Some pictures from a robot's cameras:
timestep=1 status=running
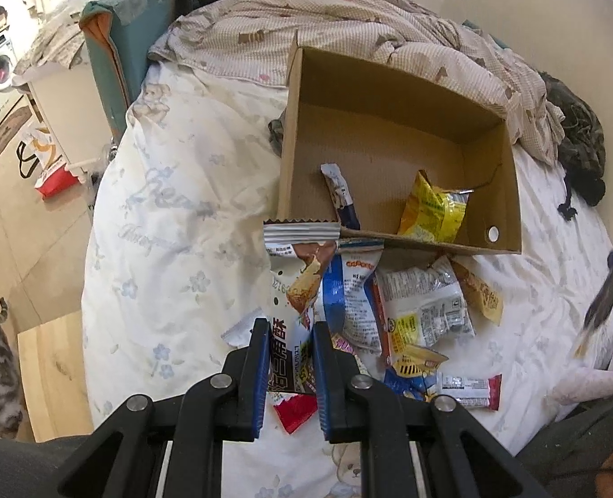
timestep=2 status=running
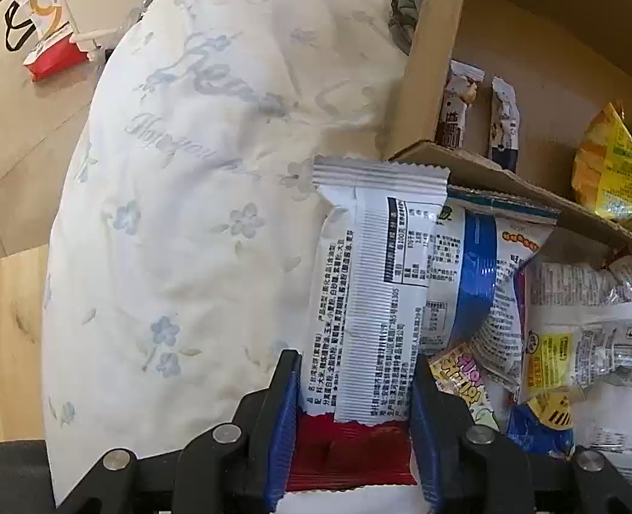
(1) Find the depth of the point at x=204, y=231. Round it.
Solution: about 0.21 meters
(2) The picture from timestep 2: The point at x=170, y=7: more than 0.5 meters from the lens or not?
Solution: no
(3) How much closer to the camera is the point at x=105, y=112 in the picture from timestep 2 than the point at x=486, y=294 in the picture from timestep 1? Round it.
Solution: 0.05 meters
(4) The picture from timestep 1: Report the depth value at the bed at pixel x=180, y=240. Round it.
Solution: about 0.27 meters
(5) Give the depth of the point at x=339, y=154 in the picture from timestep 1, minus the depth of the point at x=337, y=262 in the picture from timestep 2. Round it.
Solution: 0.22 meters
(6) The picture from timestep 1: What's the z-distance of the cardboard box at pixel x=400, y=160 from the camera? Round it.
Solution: about 0.34 meters
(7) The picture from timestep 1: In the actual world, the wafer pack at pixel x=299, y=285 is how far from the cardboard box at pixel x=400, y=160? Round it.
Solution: about 0.30 meters
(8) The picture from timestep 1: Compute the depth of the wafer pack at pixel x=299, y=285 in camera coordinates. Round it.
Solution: about 0.10 meters
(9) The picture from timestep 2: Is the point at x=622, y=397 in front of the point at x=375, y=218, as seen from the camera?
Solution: no
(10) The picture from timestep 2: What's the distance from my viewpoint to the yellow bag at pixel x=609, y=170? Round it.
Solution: about 0.20 meters
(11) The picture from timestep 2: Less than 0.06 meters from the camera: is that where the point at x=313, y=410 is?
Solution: no
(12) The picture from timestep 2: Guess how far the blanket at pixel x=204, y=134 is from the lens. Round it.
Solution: about 0.23 meters
